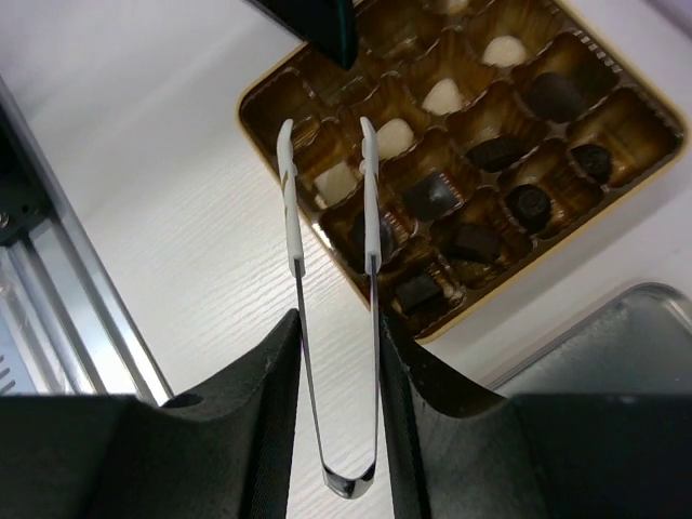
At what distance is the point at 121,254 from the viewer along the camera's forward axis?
0.316 metres

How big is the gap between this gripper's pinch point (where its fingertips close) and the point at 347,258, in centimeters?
8.6

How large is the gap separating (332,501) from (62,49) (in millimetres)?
415

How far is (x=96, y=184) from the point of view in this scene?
33.0 centimetres

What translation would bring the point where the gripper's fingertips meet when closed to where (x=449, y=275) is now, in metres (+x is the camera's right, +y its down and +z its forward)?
(0.058, -0.013, 0.075)

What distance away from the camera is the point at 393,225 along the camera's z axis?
25.0cm

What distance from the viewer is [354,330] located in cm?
27.4

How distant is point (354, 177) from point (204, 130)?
13.2cm

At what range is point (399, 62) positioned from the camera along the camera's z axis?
10.16 inches

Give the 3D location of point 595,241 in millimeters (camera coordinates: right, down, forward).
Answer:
(151, -11, 252)

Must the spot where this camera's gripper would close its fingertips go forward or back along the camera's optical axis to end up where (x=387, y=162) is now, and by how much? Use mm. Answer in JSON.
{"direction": "forward", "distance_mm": 91}

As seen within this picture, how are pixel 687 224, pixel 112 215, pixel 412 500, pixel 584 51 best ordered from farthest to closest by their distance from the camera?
1. pixel 112 215
2. pixel 687 224
3. pixel 584 51
4. pixel 412 500

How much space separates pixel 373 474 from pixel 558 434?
0.818ft

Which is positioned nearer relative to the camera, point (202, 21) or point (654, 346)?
point (654, 346)

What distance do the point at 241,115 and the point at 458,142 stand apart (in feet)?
0.426

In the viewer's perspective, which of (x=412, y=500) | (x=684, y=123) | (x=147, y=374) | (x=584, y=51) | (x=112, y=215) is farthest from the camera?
(x=112, y=215)

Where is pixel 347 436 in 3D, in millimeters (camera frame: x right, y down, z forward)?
(2, 111, 266)

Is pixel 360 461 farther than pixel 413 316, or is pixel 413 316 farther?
pixel 360 461

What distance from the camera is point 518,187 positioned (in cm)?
24.3

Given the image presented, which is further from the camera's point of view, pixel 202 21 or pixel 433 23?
pixel 202 21

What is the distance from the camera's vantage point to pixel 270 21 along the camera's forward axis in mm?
318

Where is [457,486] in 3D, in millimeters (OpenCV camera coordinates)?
(15, 30, 56)

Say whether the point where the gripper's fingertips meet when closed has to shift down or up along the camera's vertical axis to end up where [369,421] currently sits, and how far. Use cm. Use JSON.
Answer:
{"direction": "down", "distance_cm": 8.0}

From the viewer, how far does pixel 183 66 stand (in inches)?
12.93

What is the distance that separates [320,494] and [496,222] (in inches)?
7.78

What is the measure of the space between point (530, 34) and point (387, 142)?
10.3cm

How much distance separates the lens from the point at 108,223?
0.322 meters
